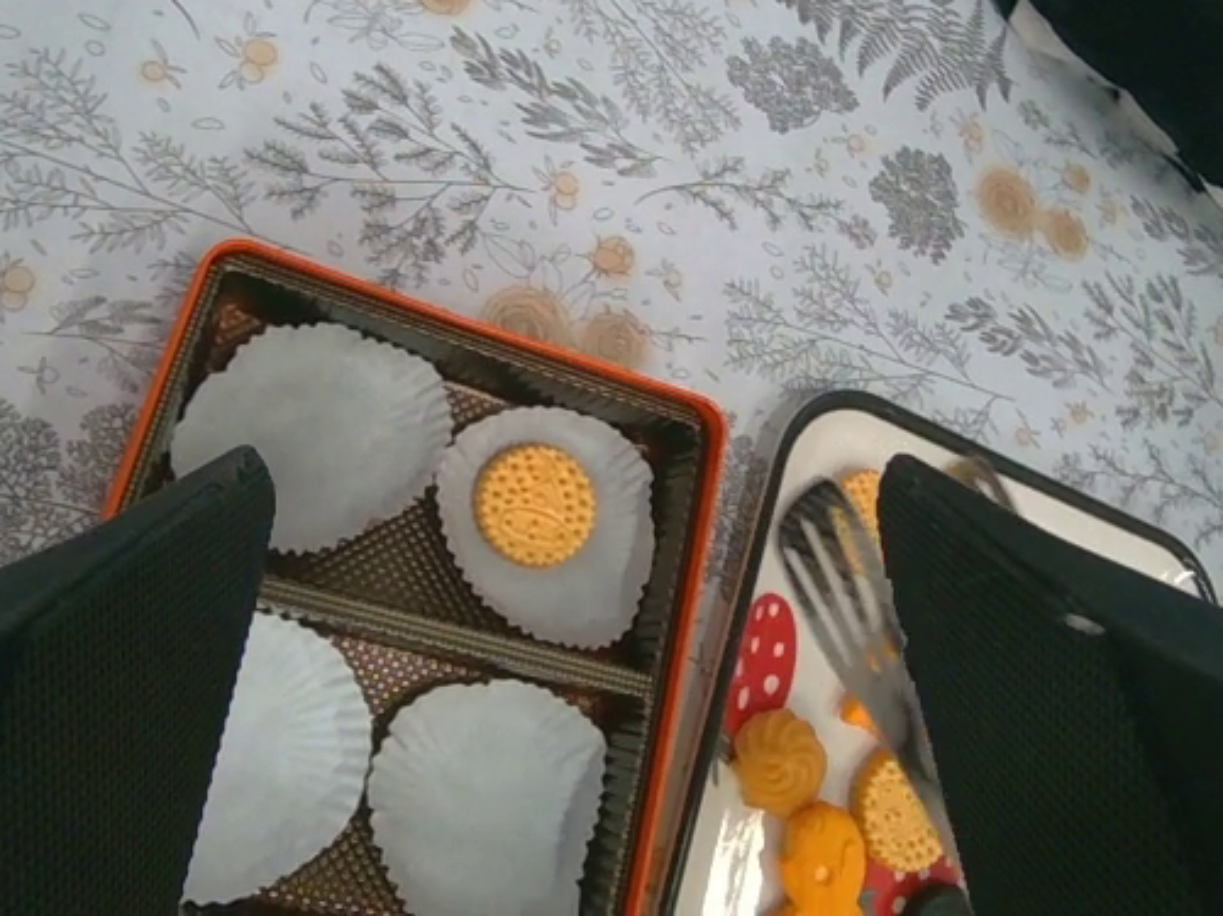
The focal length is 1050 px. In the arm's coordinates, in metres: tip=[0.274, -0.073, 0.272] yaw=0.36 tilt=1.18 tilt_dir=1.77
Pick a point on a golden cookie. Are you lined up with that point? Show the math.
Golden cookie: pixel (533, 489)
Where the gripper would land if lowered straight down: (332, 570)
Error right in the image ≈ 0.075 m
Error up in the image ≈ 0.033 m
Image right, in the arm's axes = (cos(yaw), sin(yaw)) = (cos(0.36), sin(0.36)) = (0.936, 0.352)
Image up, in the arm's axes = (-sin(yaw), cos(yaw)) = (-0.352, 0.936)
Move = error right * image right + error up * image up = 0.075 * (0.936, 0.352) + 0.033 * (-0.352, 0.936) = (0.059, 0.057) m
Goal = tip + move = (0.274, -0.073) + (0.059, 0.057) = (0.333, -0.016) m
Distance to move = sqrt(0.059^2 + 0.057^2) = 0.082 m
Lined up (within 0.02 m)? 0.082 >= 0.02, so no
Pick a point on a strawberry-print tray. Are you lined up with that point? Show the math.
Strawberry-print tray: pixel (850, 428)
Where the gripper would land if lowered straight down: (332, 570)
Error right in the image ≈ 0.231 m
Error up in the image ≈ 0.070 m
Image right, in the arm's axes = (cos(yaw), sin(yaw)) = (cos(0.36), sin(0.36)) = (0.936, 0.352)
Image up, in the arm's axes = (-sin(yaw), cos(yaw)) = (-0.352, 0.936)
Move = error right * image right + error up * image up = 0.231 * (0.936, 0.352) + 0.070 * (-0.352, 0.936) = (0.192, 0.147) m
Goal = tip + move = (0.274, -0.073) + (0.192, 0.147) = (0.466, 0.074) m
Distance to move = sqrt(0.192^2 + 0.147^2) = 0.242 m
Lined up (within 0.02 m)? 0.242 >= 0.02, so no
